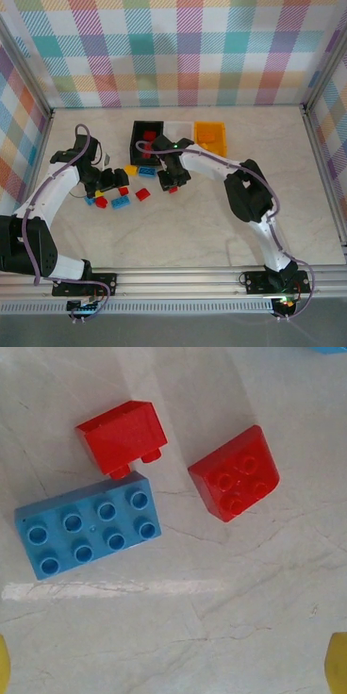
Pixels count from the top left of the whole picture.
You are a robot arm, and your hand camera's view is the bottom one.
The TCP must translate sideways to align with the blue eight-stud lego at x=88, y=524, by 3.6 centimetres to the left.
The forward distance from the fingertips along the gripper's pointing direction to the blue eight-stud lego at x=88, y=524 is 8.5 centimetres.
